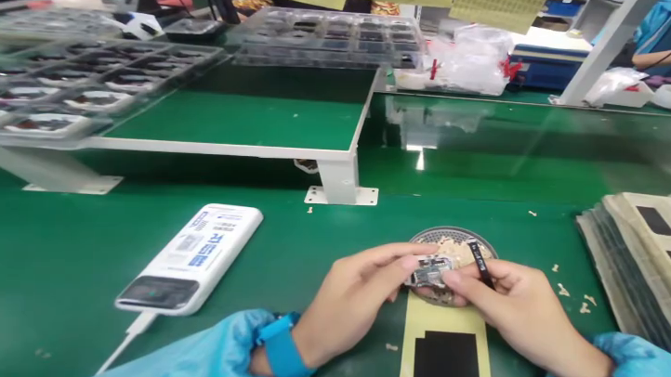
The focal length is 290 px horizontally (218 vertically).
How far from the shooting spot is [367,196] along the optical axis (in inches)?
17.18

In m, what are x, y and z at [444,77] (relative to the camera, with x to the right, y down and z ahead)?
(0.253, -0.354, 0.624)

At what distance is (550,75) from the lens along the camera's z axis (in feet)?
2.02

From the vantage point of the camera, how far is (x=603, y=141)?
0.53 meters

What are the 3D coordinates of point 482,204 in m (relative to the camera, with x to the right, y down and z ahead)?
(0.224, 0.037, 0.415)

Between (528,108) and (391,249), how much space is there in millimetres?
695

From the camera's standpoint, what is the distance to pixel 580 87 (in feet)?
1.74

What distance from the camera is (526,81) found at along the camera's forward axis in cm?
61.9

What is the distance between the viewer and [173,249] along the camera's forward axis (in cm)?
39.1

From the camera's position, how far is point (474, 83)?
2.026ft

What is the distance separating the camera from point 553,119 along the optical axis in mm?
628

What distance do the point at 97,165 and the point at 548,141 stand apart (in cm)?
92.4

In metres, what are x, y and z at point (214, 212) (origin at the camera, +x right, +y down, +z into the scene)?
(-0.139, 0.035, 0.419)

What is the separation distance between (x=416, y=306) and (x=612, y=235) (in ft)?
0.84

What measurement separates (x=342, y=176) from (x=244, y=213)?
136 millimetres

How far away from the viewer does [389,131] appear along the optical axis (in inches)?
31.60
